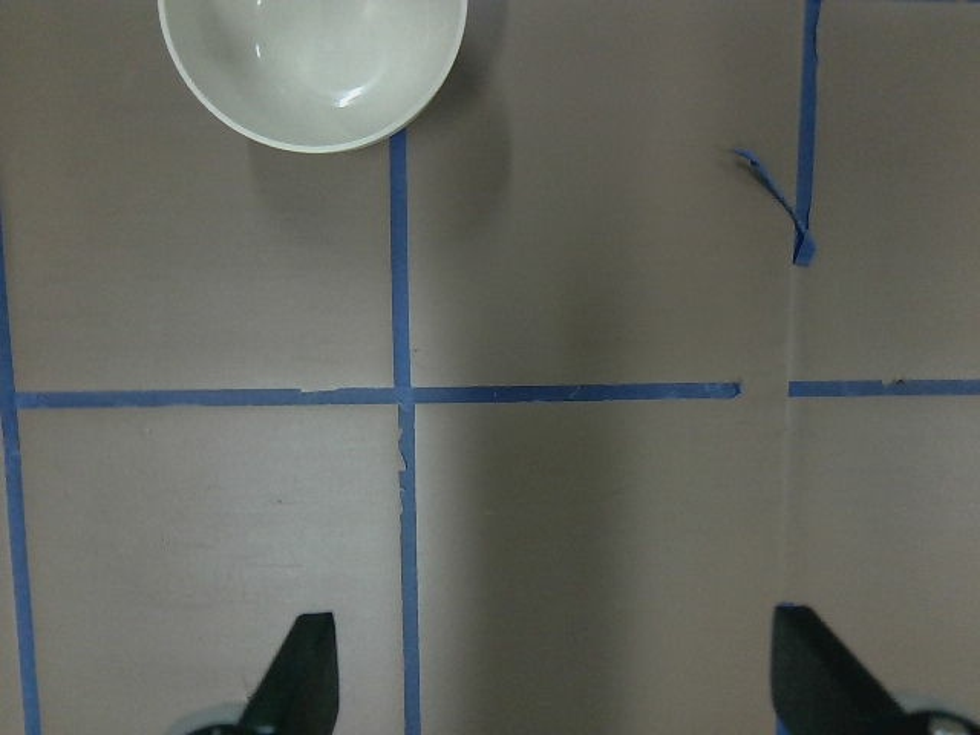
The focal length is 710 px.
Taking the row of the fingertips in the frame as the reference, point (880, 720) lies below it.
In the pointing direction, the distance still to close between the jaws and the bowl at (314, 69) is 11.1 inches.
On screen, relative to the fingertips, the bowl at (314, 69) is higher.
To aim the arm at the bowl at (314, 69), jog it 4.7 inches to the left and 8.0 inches up.
